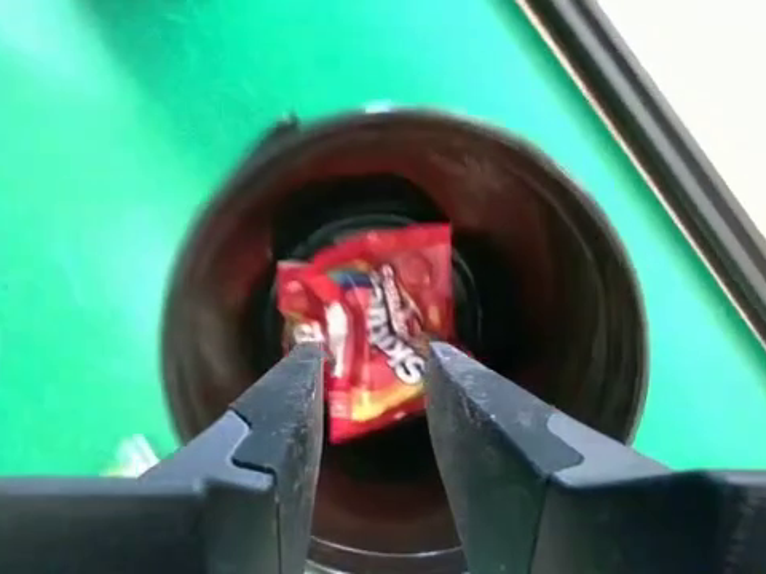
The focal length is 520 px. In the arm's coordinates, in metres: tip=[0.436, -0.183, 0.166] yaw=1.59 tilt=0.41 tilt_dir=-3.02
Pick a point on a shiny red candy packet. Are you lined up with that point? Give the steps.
Shiny red candy packet: at (366, 297)
Where the gripper would land: (373, 339)
Gap right in the picture ≈ -0.004 m
Gap up in the picture ≈ 0.019 m
Picture right, in the arm's axes = (cos(yaw), sin(yaw)) = (cos(1.59), sin(1.59)) = (-0.019, 1.000)
Picture up, in the arm's axes = (-sin(yaw), cos(yaw)) = (-1.000, -0.019)
Move = gap right × picture right + gap up × picture up = -0.004 × (-0.019, 1.000) + 0.019 × (-1.000, -0.019) = (-0.019, -0.004) m
Goal = tip + move = (0.436, -0.183) + (-0.019, -0.004) = (0.417, -0.187) m
Distance to move = √((-0.019)² + (-0.004)²) = 0.019 m
Lined up (within 0.02 m)? 0.019 < 0.02, so yes
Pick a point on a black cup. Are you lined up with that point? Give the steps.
Black cup: at (348, 174)
Where the gripper would land: (373, 339)
Gap right in the picture ≈ -0.011 m
Gap up in the picture ≈ 0.065 m
Picture right, in the arm's axes = (cos(yaw), sin(yaw)) = (cos(1.59), sin(1.59)) = (-0.019, 1.000)
Picture up, in the arm's axes = (-sin(yaw), cos(yaw)) = (-1.000, -0.019)
Move = gap right × picture right + gap up × picture up = -0.011 × (-0.019, 1.000) + 0.065 × (-1.000, -0.019) = (-0.065, -0.012) m
Goal = tip + move = (0.436, -0.183) + (-0.065, -0.012) = (0.371, -0.195) m
Distance to move = √((-0.065)² + (-0.012)²) = 0.066 m
Lined up (within 0.02 m)? 0.066 ≥ 0.02, so no
